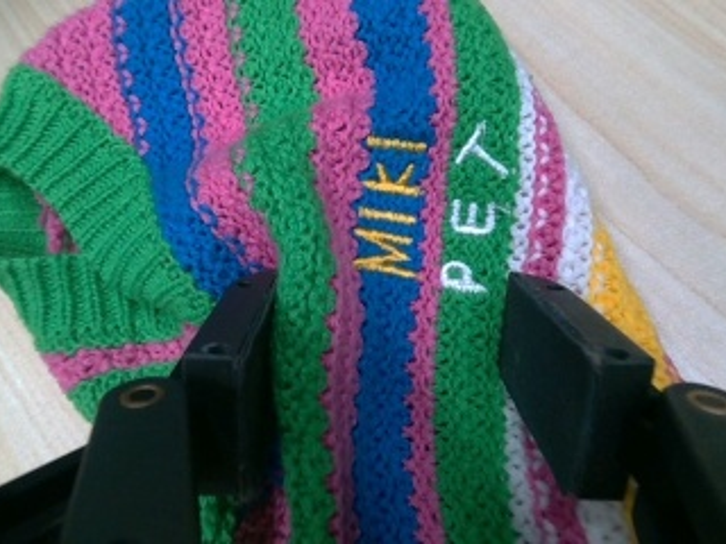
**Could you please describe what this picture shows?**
Two black gripper fingers are positioned over a striped knit garment embroidered with "MIKI" and "PET", which lies on a light wood-grain surface.

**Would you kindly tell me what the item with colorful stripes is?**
It is a knitted garment that looks like a small pet sweater.

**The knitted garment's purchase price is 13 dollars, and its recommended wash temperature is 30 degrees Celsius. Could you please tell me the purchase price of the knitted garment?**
13 dollars

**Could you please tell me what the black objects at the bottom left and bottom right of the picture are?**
They appear to be the fingers of a gripper.

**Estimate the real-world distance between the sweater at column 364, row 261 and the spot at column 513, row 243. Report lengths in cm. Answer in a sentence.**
The 3D distance between the sweater at column 364, row 261 and the spot at column 513, row 243 comes to 2.9 centimeters.

